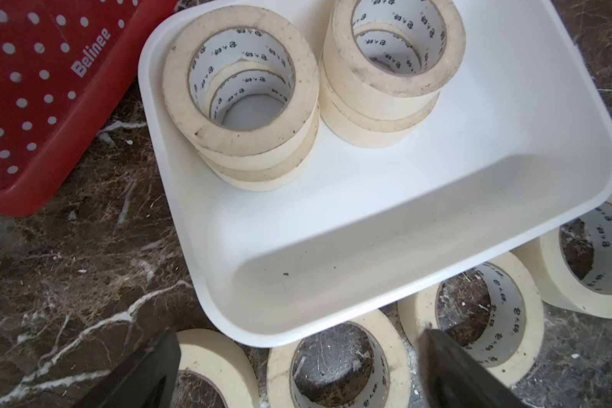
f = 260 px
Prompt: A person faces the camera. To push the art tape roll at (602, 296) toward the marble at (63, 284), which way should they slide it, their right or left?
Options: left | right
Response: right

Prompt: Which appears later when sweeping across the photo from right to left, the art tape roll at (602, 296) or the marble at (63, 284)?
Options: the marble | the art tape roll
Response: the marble

